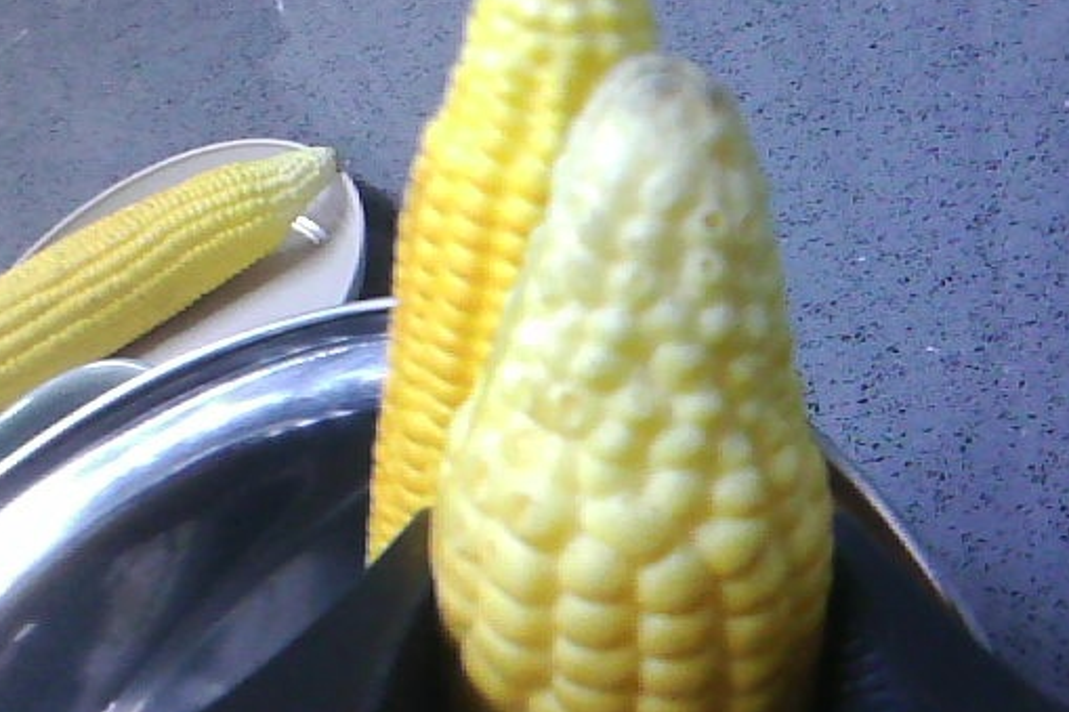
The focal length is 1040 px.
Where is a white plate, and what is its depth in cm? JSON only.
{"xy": [305, 278], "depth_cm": 42.0}
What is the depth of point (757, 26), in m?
0.46
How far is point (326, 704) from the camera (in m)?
0.08
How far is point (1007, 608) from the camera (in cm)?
27.2
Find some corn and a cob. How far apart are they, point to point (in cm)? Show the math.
Corn: pixel (131, 267), depth: about 40.7 cm
Cob: pixel (631, 513), depth: about 8.4 cm
Offset in the image plane: about 19.9 cm
Depth offset = 40.7 - 8.4 = 32.3 cm
Straight-line distance = sqrt(offset in the image plane^2 + depth offset^2) = sqrt(19.9^2 + 32.3^2) = 37.9 cm
